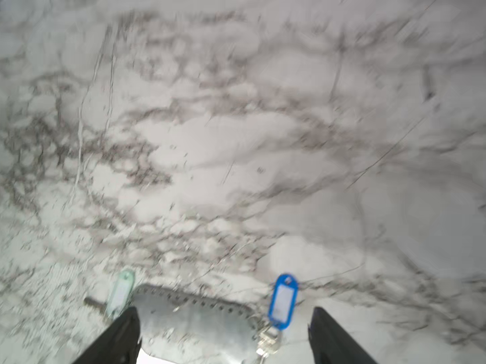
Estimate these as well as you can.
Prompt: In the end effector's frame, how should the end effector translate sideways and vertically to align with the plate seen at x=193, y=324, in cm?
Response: Left: 3.3 cm, down: 13.6 cm

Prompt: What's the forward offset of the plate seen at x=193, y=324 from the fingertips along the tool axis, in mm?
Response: 92 mm

